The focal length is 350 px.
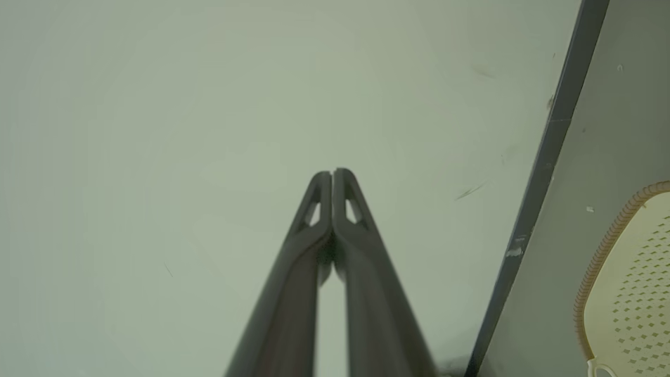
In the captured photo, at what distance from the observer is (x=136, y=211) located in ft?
1.998

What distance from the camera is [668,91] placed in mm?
441

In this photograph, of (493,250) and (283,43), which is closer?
(283,43)

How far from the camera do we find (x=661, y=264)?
44.5 centimetres

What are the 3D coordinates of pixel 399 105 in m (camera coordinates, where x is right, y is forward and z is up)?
(0.110, 0.582, 0.140)

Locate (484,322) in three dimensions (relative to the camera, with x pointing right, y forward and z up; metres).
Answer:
(0.437, 1.052, -0.388)

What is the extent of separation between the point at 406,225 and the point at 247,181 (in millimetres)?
371

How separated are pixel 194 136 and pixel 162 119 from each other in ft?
0.181

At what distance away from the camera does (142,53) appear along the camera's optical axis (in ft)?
1.498

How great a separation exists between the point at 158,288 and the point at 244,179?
1.006ft

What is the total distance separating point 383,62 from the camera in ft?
1.727

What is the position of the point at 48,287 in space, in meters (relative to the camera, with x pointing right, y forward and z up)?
(-0.563, 0.658, -0.197)

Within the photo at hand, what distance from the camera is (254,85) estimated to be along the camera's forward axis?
1.698 feet

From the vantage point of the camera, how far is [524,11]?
505 millimetres

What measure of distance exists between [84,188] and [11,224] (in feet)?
0.523

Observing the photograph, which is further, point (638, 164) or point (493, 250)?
point (493, 250)

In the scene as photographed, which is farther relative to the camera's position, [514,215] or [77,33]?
[514,215]

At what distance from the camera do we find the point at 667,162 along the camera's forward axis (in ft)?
1.509

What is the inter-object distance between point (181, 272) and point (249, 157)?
285 mm

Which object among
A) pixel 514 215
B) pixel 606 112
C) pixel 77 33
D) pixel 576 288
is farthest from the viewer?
pixel 514 215

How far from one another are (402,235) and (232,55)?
0.536 m

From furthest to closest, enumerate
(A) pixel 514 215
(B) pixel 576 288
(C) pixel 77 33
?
(A) pixel 514 215, (B) pixel 576 288, (C) pixel 77 33

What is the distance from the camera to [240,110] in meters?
0.541
